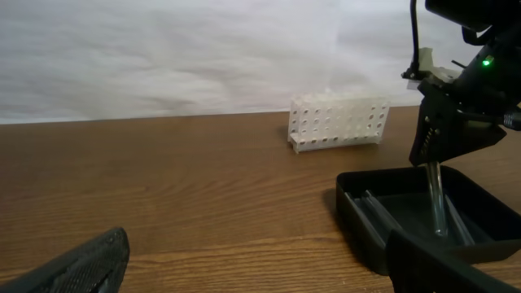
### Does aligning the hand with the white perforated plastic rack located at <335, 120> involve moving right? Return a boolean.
true

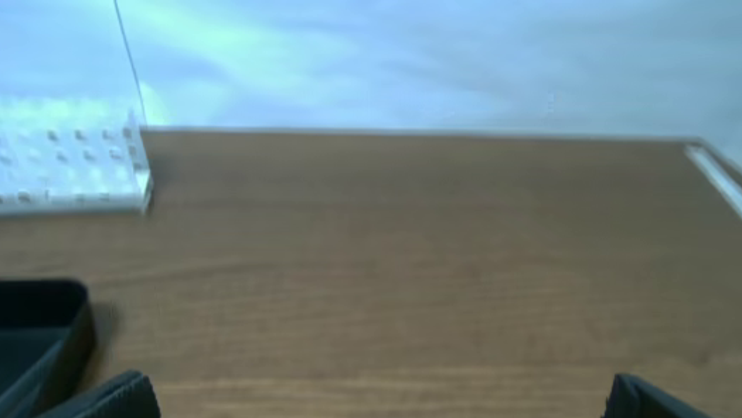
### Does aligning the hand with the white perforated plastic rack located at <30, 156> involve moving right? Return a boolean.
false

